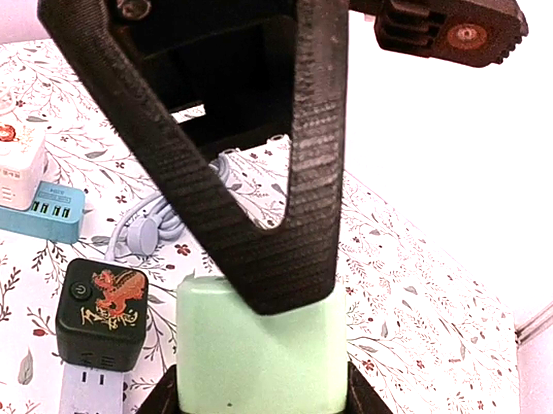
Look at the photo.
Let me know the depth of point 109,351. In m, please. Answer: That's 0.188 m.
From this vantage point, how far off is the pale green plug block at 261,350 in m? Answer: Maybe 0.072 m.
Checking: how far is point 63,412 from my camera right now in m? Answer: It's about 0.173 m away.
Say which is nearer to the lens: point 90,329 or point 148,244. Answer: Point 90,329 is closest.
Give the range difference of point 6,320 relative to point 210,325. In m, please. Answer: 0.140 m more distance.
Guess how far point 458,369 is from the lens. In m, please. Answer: Approximately 0.419 m.
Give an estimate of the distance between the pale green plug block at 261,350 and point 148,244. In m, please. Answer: Looks like 0.280 m.
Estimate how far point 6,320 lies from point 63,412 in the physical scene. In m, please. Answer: Somewhere around 0.097 m.
